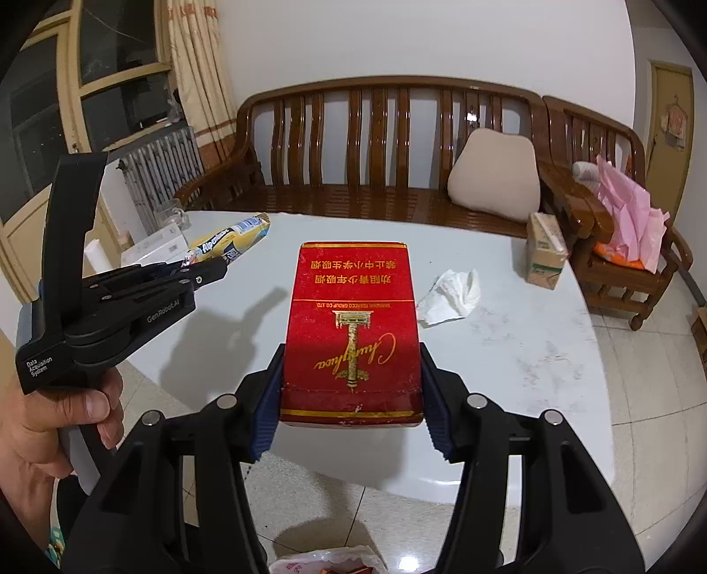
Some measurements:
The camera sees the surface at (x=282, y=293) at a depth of 43 cm.
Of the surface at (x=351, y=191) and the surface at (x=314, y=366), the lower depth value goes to the surface at (x=314, y=366).
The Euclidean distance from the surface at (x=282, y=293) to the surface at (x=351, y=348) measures 34 cm.
